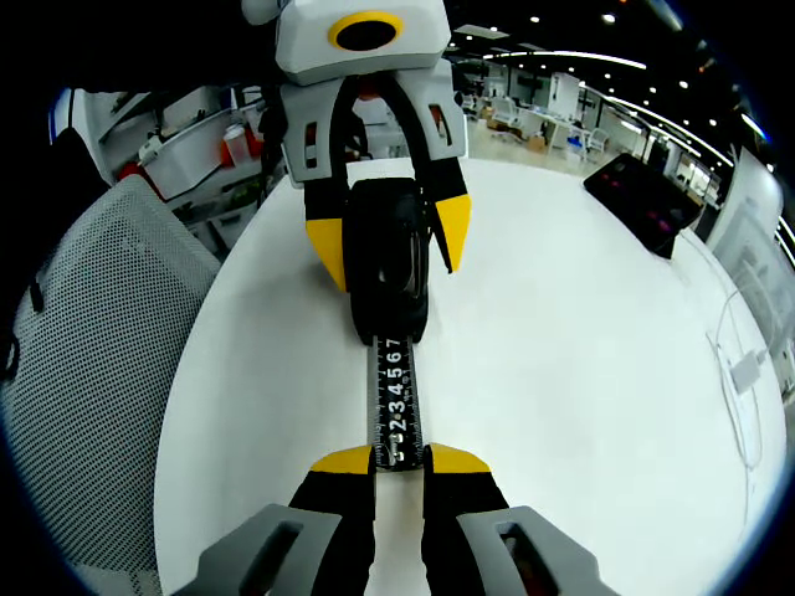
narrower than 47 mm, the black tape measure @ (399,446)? yes
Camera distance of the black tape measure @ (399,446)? 113 mm
